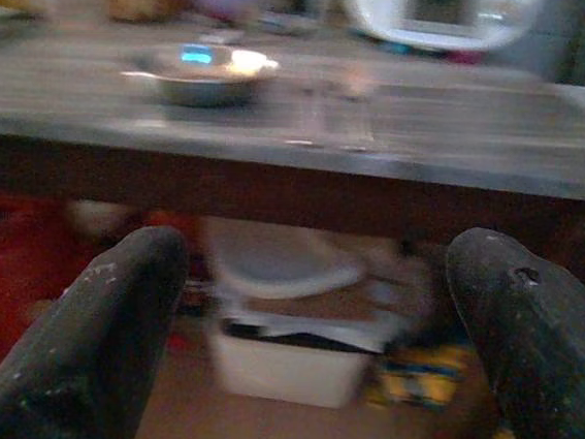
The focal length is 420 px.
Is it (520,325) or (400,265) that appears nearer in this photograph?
(520,325)

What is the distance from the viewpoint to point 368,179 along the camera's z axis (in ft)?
1.12

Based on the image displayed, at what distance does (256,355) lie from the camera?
764 millimetres

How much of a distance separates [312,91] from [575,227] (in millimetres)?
269

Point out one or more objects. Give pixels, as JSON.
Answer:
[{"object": "steel bowl", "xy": [204, 73]}]

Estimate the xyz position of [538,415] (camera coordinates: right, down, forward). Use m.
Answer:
(0.040, 0.032, 0.065)

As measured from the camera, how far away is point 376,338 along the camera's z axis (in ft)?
2.43

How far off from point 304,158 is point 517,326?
0.26m

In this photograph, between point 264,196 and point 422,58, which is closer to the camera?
point 264,196

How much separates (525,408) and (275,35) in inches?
25.31

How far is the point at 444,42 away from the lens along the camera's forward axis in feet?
1.97

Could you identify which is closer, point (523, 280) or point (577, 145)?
point (523, 280)

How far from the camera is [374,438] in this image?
821 mm

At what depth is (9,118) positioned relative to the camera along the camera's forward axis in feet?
1.08

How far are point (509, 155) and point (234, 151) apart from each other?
0.23 metres

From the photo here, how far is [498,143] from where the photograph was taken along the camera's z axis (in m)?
0.36

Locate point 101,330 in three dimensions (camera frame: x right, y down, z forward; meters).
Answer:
(-0.028, 0.016, 0.061)

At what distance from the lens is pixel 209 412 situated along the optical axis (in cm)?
82.9
